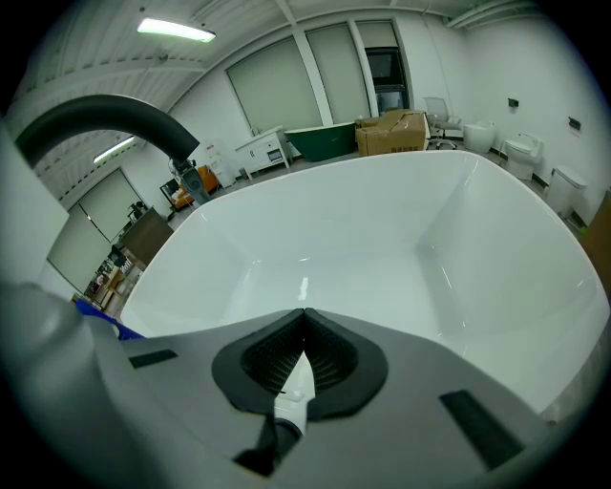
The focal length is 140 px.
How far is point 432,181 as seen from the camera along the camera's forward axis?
0.429 metres

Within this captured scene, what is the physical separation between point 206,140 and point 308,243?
410.7cm

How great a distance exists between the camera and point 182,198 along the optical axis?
3360mm

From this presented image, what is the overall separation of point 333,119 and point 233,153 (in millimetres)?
2416

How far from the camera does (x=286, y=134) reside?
6.935ft

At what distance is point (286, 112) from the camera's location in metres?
2.295

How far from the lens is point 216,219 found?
28.75 inches

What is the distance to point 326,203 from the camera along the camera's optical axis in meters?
0.579

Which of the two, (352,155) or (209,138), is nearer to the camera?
(352,155)

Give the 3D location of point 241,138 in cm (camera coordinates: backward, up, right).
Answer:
(-269.4, 237.8, -152.7)

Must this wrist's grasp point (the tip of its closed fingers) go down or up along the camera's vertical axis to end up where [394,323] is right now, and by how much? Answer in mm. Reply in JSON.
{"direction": "down", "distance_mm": 253}

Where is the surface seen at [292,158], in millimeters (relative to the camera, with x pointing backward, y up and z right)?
(-2856, 1849, -336)

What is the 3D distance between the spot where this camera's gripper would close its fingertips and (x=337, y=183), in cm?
51.6

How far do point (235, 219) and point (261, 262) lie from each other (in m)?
0.309

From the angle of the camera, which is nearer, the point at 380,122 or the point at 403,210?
the point at 403,210

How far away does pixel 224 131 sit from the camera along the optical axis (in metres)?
2.555

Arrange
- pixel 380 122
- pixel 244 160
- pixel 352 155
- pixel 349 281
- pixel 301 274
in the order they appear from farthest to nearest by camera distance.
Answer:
pixel 244 160 > pixel 352 155 > pixel 380 122 > pixel 301 274 > pixel 349 281

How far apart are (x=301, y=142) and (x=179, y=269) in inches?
97.73

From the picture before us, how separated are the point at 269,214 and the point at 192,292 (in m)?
0.558

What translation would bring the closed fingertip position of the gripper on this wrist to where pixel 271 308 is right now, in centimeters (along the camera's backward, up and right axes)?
(-56.4, -26.9, -17.4)

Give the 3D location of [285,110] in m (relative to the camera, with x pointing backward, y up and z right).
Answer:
(-2.270, 2.666, -0.445)

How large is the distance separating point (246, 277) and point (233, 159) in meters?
3.529

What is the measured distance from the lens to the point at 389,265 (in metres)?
0.616

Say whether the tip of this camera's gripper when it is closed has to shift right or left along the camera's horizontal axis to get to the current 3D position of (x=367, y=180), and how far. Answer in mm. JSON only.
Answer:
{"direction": "right", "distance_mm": 227}

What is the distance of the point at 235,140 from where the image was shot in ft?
8.955

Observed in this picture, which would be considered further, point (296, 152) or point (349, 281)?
point (296, 152)

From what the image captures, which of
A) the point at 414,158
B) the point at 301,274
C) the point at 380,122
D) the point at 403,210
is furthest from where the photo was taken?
the point at 380,122
